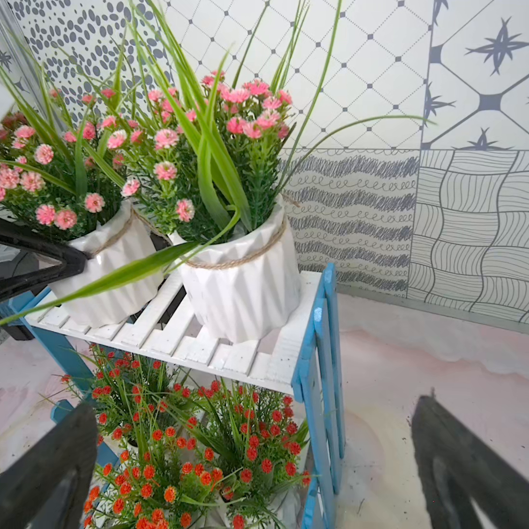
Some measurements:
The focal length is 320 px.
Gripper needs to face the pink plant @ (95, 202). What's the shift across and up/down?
Left by 11.1 cm and up by 0.5 cm
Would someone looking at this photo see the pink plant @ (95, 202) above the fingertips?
Yes
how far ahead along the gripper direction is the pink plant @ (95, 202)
15.0 cm
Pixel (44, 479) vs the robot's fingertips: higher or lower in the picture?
Lower
